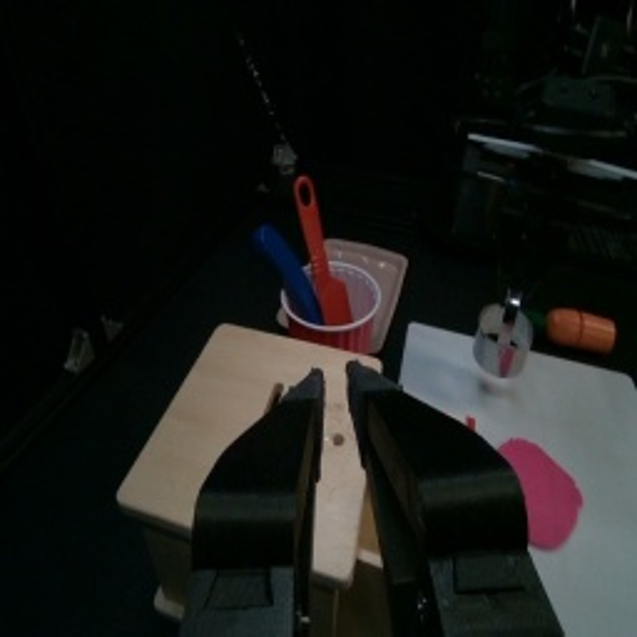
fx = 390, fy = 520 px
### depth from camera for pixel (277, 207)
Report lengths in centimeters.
Somewhere near 75 cm.

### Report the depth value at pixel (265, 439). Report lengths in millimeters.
92 mm from the camera.

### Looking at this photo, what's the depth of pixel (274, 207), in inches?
Roughly 30 in.

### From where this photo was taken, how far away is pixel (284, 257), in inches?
Its depth is about 14 in.

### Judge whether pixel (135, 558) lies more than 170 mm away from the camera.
yes

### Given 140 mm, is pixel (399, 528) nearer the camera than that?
yes

